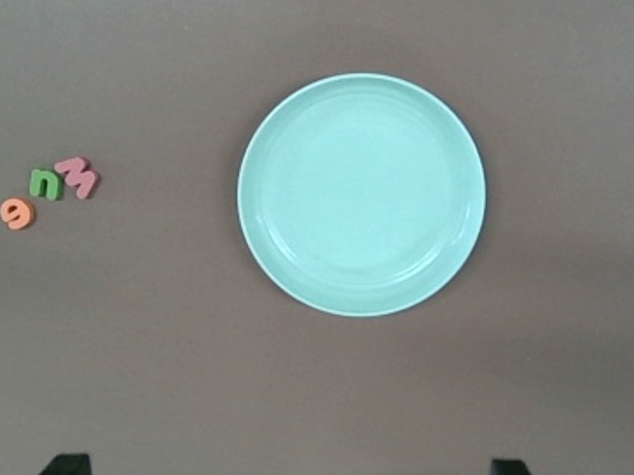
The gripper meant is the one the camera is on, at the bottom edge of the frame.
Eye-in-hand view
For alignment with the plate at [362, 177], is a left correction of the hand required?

no

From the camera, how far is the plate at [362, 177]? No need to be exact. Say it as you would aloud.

fifty-six centimetres

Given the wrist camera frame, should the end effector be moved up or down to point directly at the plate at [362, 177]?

up

